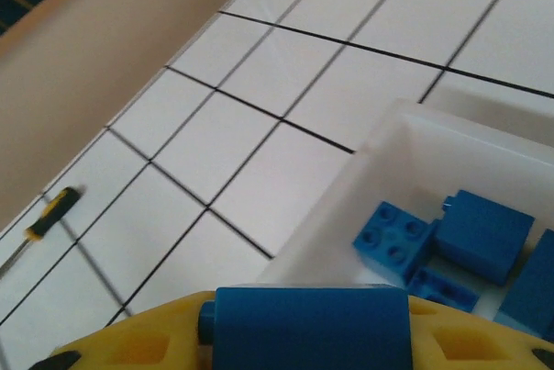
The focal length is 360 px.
Q: Quick one: depth of the blue brick at (307, 322) (cm)? A rough figure will do.
A: 7 centimetres
